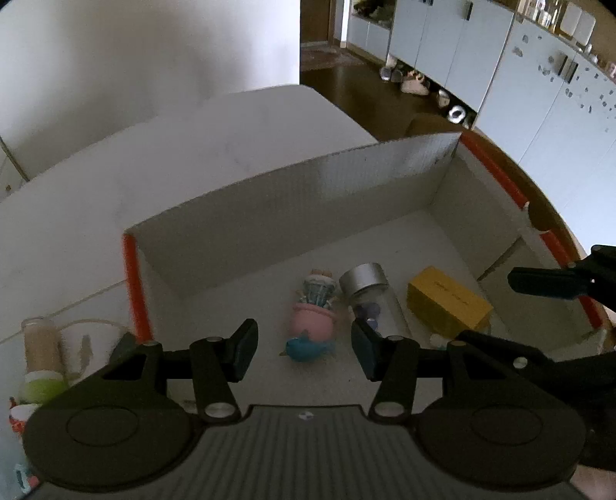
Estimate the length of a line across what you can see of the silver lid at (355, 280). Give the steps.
True size ≈ 3.7 cm
Endpoints: (340, 285), (383, 272)
Size in the image = sqrt((383 - 340)^2 + (285 - 272)^2) = 45 px
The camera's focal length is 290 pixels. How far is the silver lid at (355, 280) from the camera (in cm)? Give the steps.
Distance = focal length * true size / size in the image = 290 * 3.7 / 45 = 23.8 cm
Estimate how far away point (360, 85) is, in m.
1.855
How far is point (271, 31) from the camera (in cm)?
83.7
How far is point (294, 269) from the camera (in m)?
0.263
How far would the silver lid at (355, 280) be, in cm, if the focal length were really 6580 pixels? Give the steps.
Distance = focal length * true size / size in the image = 6580 * 3.7 / 45 = 541.0 cm
